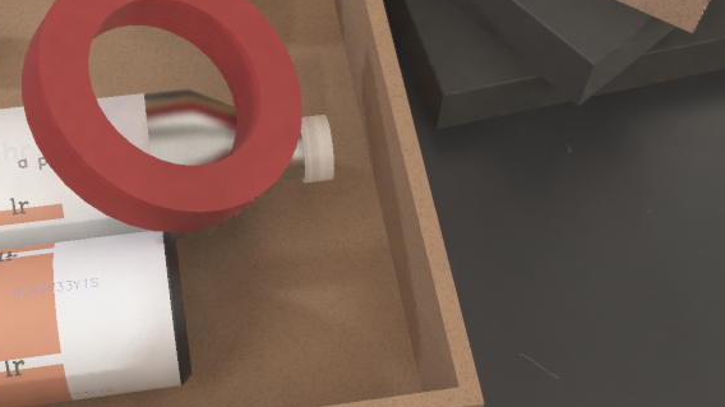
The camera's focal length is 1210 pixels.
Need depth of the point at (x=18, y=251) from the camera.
48.7 centimetres
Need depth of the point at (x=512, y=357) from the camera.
54.6 centimetres
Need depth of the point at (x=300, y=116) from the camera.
51.6 centimetres
